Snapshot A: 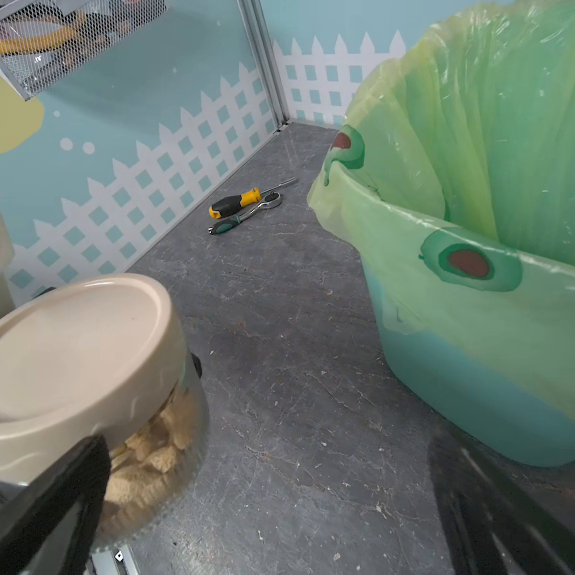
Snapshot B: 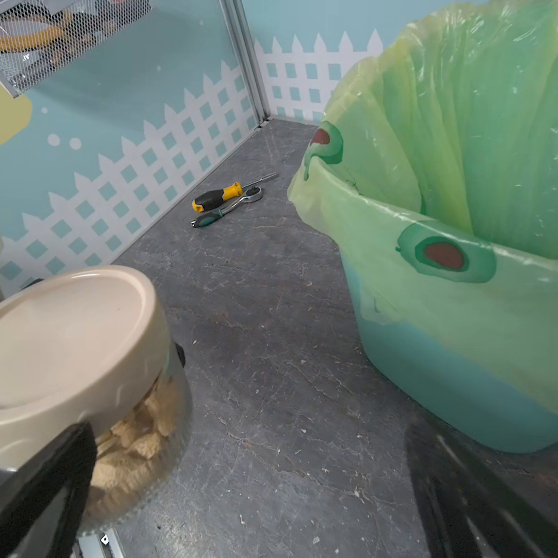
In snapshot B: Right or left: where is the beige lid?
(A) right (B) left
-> (B) left
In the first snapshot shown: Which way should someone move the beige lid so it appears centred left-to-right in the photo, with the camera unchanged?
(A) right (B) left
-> (A) right
